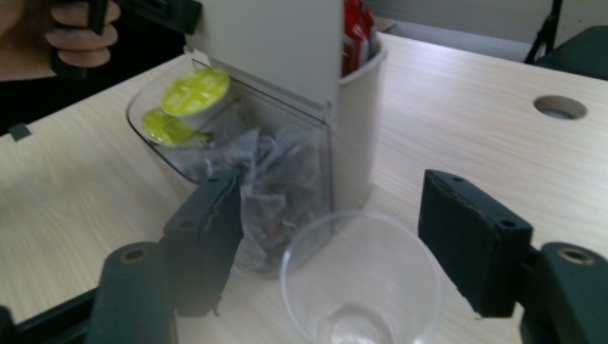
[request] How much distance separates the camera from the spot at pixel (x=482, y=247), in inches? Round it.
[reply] ~3 in
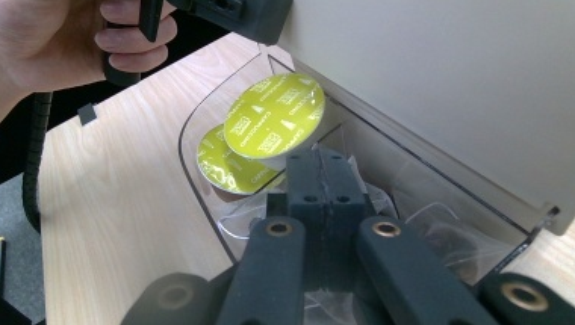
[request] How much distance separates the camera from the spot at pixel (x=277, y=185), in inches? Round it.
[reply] ~7 in
